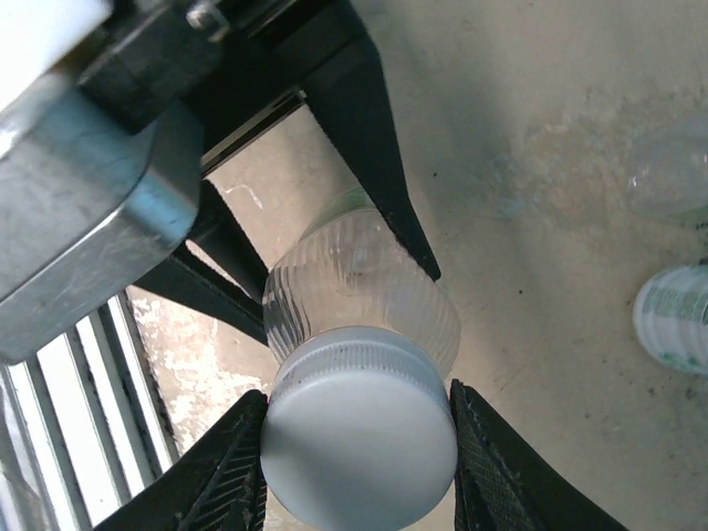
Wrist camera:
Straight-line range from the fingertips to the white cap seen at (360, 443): 1.3 cm.
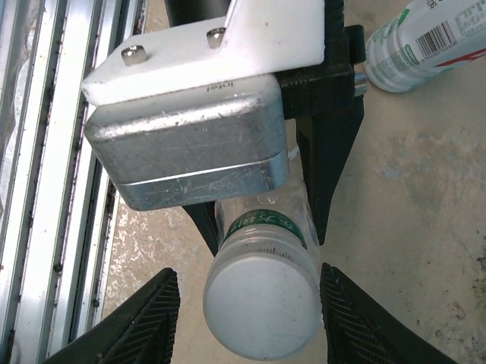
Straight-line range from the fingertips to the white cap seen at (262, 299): 0.7 cm.
